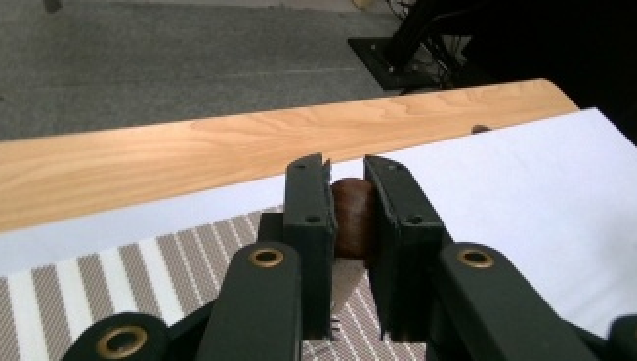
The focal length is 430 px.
Q: Camera-to-point (618, 176) range? Roughly is fine. Reply in plain English.
A: Looks like 53 cm.
Q: Depth of point (135, 10) from the viewer? Roughly is fine. Reply in plain English.
A: Around 145 cm.
Q: Could you work out the distance between point (77, 278) and point (282, 40)? Roughly is fine. Reply in plain English.
A: Around 155 cm, point to point.
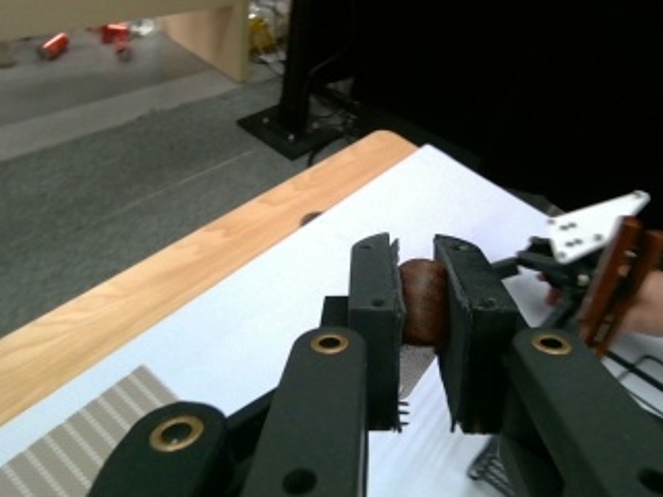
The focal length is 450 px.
Q: Camera-to-point (27, 218) range? Roughly is fine. Reply in plain English.
A: Looks like 136 cm.
Q: Depth of point (463, 201) from the viewer? Roughly is fine. Reply in plain English.
A: Around 59 cm.
Q: Could you work out the distance between point (173, 179) and point (463, 201)? Roughly is fine. Reply in plain English.
A: Around 121 cm, point to point.
